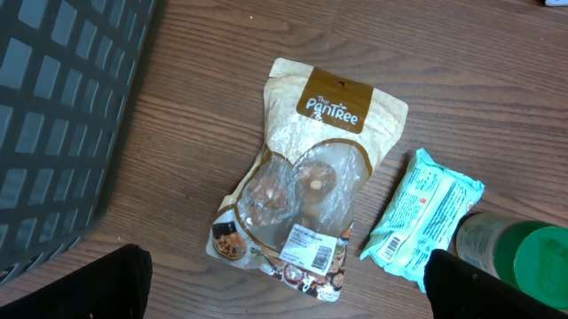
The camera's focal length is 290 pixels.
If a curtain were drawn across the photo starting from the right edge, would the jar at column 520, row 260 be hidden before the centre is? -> yes
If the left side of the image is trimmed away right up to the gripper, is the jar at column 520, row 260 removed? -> no
